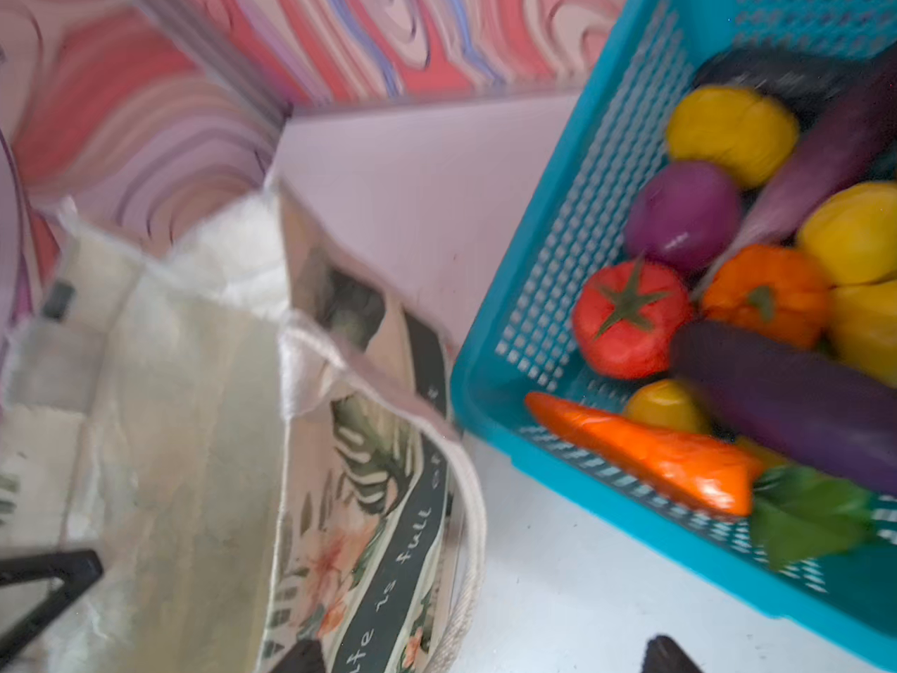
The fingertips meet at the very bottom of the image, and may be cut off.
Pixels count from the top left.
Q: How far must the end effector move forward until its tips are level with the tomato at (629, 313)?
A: 228 millimetres.
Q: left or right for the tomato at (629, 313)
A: Right.
